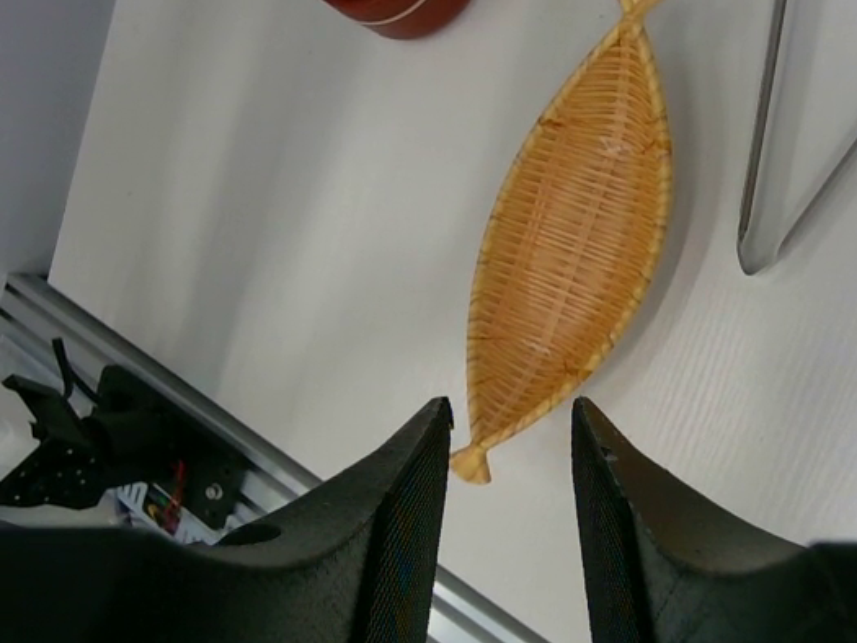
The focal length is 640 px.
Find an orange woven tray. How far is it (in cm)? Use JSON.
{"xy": [578, 222], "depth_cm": 38.9}
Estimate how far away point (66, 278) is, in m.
0.642
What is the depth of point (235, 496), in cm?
52.5
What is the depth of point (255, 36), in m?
0.522
